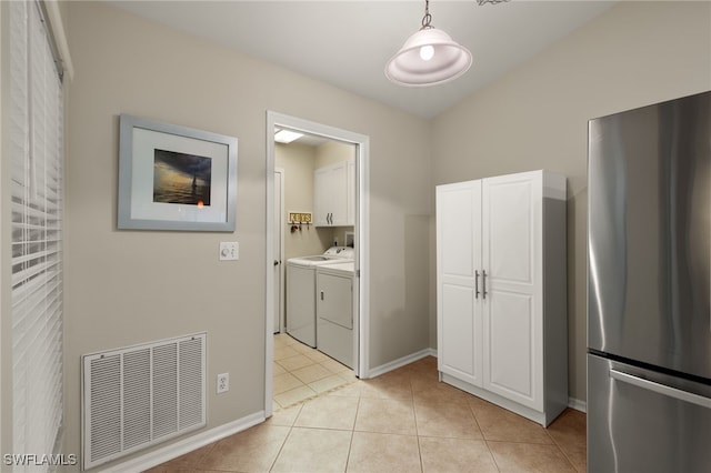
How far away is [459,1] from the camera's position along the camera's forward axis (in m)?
2.01

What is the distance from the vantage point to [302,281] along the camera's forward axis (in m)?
3.75

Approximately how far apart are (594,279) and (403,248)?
186 cm

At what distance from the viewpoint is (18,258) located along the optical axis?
0.92 metres

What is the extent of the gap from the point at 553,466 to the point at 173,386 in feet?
7.26

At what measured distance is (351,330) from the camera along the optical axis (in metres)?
3.03

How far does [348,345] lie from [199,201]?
1919 mm

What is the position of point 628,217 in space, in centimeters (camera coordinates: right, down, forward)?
(114, -8, 133)

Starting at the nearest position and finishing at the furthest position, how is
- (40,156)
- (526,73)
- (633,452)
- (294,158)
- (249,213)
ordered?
(40,156) < (633,452) < (249,213) < (526,73) < (294,158)

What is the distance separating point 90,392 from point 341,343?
1.99m

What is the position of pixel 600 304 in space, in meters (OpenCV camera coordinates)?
(1.09, 0.30, 1.42)

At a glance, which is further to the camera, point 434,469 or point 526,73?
point 526,73

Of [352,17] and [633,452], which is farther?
[352,17]

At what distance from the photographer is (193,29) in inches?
75.2

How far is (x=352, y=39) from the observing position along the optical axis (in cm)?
223

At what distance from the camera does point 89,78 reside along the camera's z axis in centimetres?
161

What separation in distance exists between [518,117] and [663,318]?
2.03 m

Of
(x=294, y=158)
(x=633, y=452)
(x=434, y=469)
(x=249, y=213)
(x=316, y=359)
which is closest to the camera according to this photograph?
(x=633, y=452)

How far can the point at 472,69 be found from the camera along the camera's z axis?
2.67m

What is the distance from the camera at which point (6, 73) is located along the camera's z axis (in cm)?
73

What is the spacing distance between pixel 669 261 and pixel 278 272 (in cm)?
366

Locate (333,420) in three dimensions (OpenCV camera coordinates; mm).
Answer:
(-151, 1284, 2232)

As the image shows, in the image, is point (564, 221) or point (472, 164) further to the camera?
point (472, 164)
